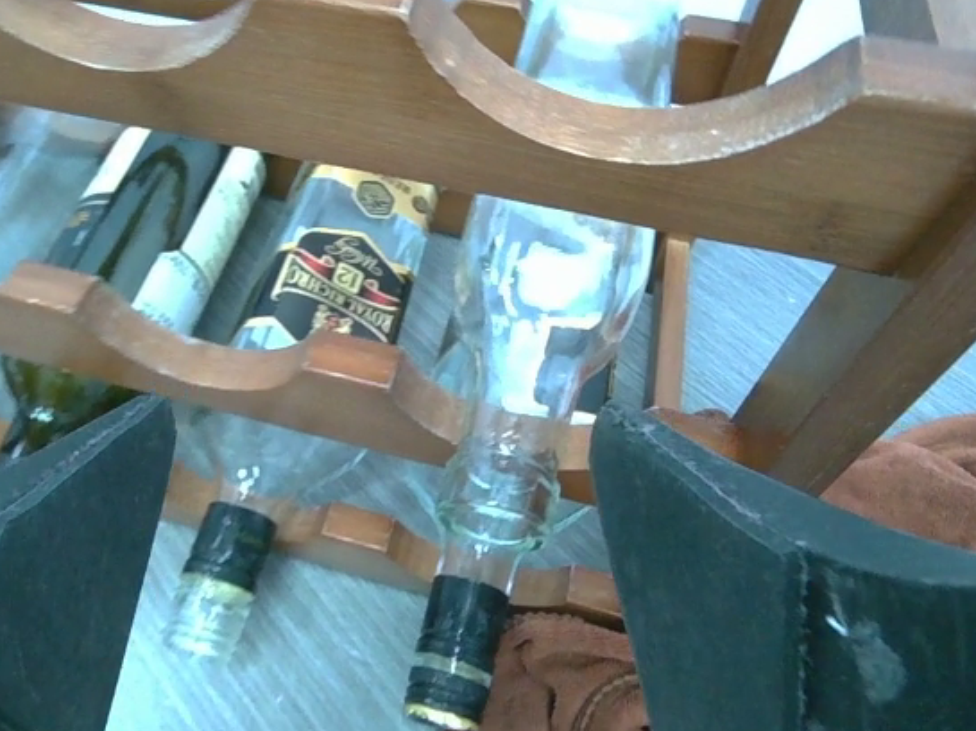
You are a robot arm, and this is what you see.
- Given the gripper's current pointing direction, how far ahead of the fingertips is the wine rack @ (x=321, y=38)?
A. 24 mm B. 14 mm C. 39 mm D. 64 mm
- C.
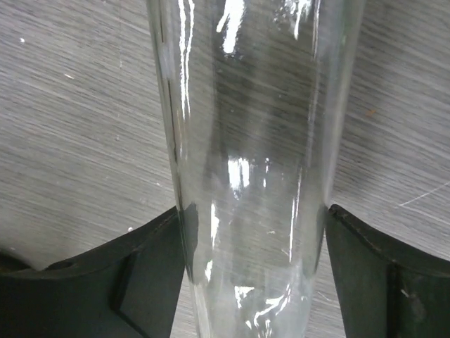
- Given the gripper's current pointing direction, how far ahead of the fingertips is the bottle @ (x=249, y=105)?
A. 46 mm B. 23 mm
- B.
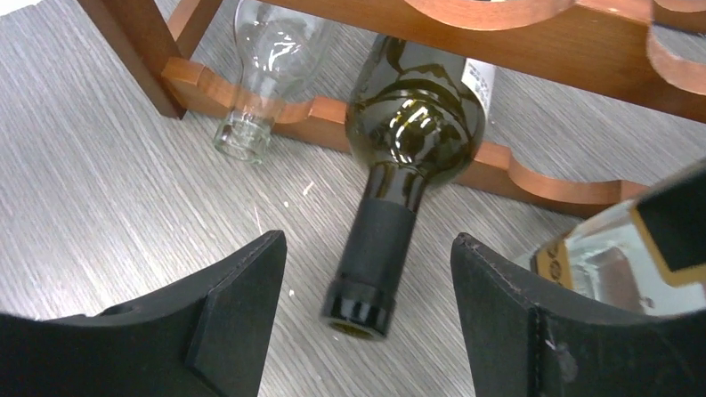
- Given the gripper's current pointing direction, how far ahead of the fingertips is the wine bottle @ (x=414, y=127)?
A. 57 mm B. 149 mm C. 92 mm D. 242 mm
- A.
